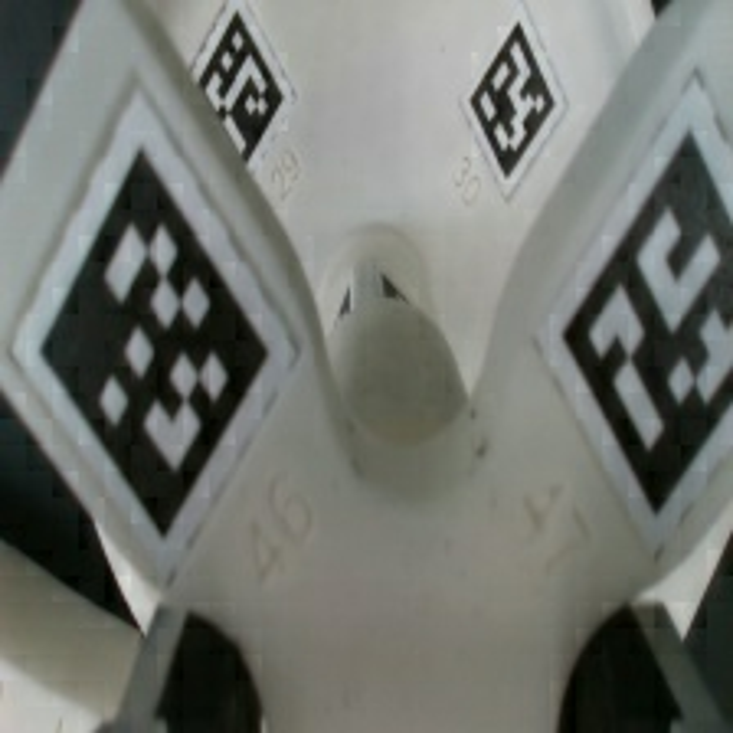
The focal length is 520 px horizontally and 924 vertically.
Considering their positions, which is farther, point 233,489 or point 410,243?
point 410,243

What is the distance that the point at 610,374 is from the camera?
0.208 feet

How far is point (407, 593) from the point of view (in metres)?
0.07

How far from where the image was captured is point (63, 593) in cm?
18.9

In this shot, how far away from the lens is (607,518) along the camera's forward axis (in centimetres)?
6.9

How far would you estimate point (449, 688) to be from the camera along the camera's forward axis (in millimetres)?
76

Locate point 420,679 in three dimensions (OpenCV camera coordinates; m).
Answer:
(0.007, 0.026, 0.076)

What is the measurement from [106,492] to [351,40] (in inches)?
4.83

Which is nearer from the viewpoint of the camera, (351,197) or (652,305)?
(652,305)

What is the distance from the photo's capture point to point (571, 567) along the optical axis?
0.07m

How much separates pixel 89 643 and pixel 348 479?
160mm

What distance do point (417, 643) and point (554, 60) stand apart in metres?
0.13

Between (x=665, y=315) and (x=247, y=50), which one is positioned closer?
(x=665, y=315)

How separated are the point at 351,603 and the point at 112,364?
1.39 inches

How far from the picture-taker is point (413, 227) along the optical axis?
176mm

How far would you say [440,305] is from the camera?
0.18 meters

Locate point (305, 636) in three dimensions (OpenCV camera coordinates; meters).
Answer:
(-0.009, 0.022, 0.073)

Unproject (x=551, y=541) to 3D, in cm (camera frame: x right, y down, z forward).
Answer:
(2.4, 1.4, 7.0)

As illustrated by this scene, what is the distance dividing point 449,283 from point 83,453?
134mm

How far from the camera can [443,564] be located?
71 millimetres
